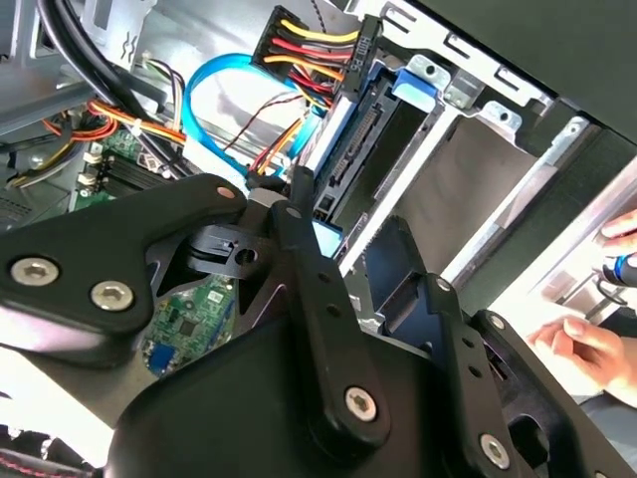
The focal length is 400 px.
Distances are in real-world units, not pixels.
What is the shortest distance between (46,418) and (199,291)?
12.92 inches

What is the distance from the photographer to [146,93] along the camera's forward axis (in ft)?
0.984

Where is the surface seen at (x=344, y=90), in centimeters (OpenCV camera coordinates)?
(0.9, -4.8, 12.9)

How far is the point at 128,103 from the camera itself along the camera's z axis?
0.217 metres

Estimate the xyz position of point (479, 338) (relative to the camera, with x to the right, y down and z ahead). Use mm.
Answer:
(41, 26, 100)

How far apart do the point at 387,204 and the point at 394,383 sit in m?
0.111

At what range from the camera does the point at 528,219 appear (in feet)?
0.525

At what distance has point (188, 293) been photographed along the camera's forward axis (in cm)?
38.3

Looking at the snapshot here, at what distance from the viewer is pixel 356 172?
17.6 centimetres

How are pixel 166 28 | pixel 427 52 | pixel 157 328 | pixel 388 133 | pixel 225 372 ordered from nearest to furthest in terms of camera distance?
pixel 225 372 < pixel 427 52 < pixel 388 133 < pixel 166 28 < pixel 157 328

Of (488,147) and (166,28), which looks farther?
(166,28)

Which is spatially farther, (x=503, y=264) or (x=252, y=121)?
(x=252, y=121)

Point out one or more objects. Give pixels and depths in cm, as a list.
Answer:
- black connector [361, 49]: 12.6 cm
- disk [353, 148]: 16.9 cm

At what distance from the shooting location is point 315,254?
0.098 meters

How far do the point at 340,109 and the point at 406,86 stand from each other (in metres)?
0.031

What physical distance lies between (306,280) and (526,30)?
11.1 cm

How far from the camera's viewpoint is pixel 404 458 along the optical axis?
0.066 meters

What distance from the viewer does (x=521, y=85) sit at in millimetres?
138
